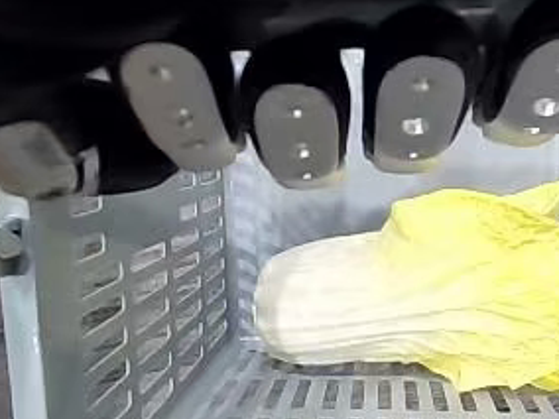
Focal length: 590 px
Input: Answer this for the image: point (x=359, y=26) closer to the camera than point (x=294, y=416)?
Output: yes
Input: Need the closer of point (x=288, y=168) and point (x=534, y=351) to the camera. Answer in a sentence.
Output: Point (x=288, y=168) is closer to the camera.
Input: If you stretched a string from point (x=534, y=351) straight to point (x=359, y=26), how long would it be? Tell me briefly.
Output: approx 27.8 centimeters
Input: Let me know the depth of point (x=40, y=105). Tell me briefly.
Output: 8.0 centimeters, roughly.
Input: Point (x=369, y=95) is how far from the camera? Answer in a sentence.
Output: Point (x=369, y=95) sits about 8.4 centimeters away.
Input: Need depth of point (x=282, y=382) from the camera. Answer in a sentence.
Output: It's about 31.7 centimeters away.
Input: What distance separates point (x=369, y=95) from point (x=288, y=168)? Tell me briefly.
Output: 1.8 centimeters
